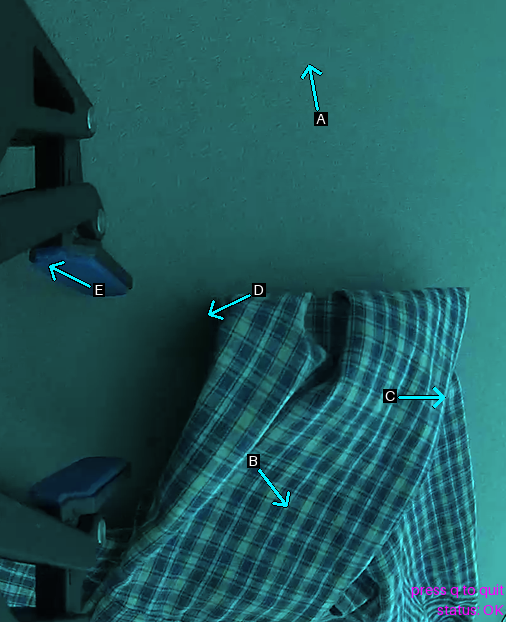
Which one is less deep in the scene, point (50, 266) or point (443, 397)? point (50, 266)
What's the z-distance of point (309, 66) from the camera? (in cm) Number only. 21.3
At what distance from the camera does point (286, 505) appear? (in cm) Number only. 19.9
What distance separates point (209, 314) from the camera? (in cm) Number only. 19.7
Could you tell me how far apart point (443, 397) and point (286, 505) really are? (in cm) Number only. 9.3
